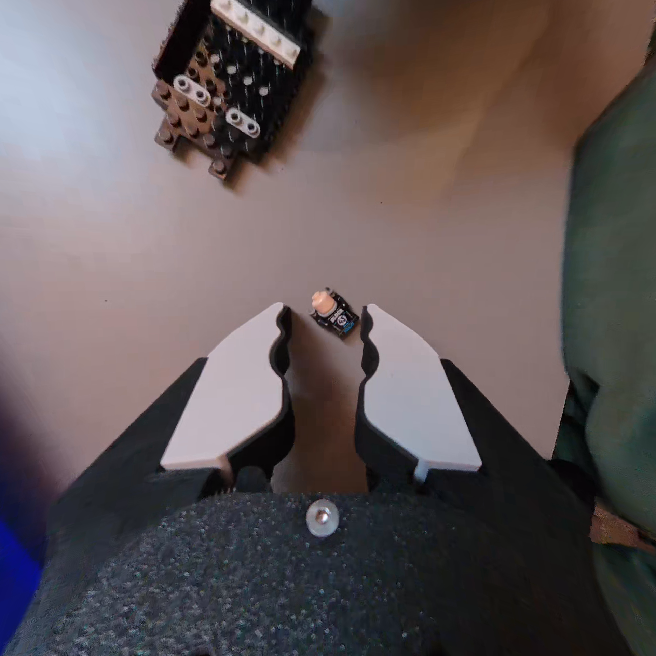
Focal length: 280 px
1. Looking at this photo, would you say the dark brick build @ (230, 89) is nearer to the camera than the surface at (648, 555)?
yes
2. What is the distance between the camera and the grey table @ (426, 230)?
about 15.6cm
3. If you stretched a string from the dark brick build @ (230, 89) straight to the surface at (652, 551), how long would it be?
about 36.9cm
